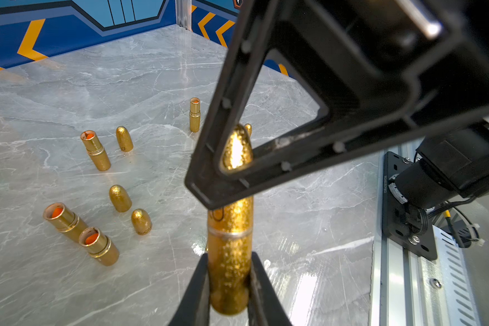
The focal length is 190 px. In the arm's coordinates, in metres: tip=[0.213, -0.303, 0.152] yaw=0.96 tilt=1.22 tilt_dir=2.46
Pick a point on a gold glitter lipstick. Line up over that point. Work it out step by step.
Gold glitter lipstick: pixel (230, 253)
Going straight down, the gripper lands at: (230, 261)
Offset right in the picture ≈ -0.004 m
Offset up in the picture ≈ -0.004 m
Picture right, in the arm's axes = (cos(yaw), sin(yaw)) = (cos(0.96), sin(0.96)) = (0.574, 0.819)
Picture up, in the arm's axes = (-sin(yaw), cos(yaw)) = (-0.819, 0.574)
Move = offset right × picture right + offset up × picture up = -0.004 × (0.574, 0.819) + (-0.004) × (-0.819, 0.574) = (0.001, -0.006) m
New position = tip + move = (0.213, -0.303) + (0.001, -0.006) = (0.214, -0.309) m
Distance to move = √(0.001² + (-0.006)²) = 0.006 m
Already lined up (within 0.02 m)? 0.006 < 0.02, so yes
